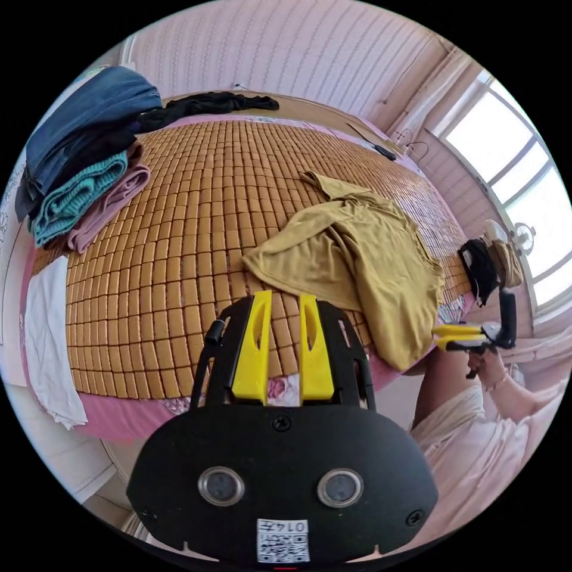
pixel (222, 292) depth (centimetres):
23.3
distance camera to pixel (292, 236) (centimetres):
29.3
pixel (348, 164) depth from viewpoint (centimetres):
48.1
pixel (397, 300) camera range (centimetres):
31.8
